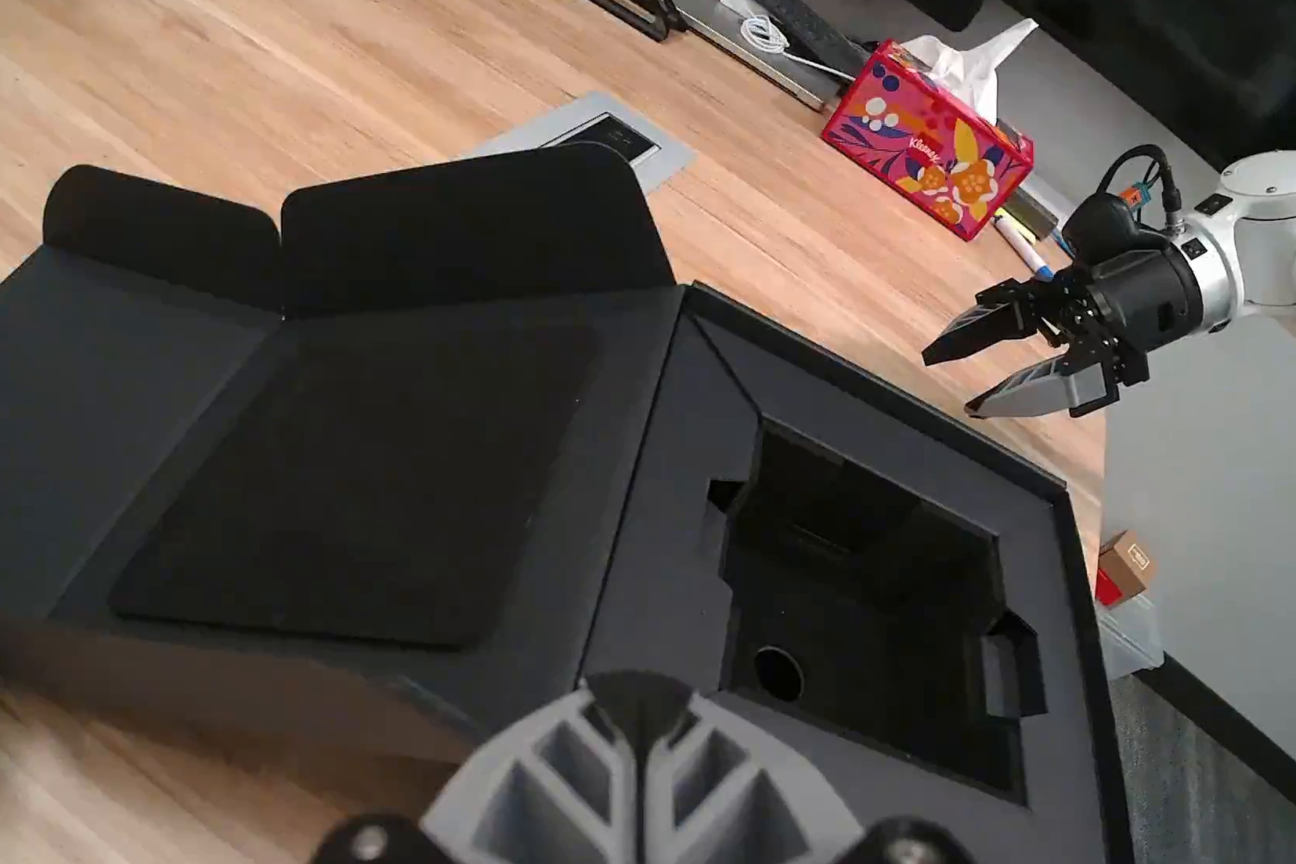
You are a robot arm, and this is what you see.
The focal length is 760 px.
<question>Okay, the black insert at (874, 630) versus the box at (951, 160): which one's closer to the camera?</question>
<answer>black insert</answer>
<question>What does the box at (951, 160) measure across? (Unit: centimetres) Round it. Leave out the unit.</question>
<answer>12</answer>
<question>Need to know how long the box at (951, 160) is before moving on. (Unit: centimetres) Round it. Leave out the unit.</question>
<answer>23</answer>
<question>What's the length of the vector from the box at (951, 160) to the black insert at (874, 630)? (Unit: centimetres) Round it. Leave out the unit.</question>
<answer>71</answer>
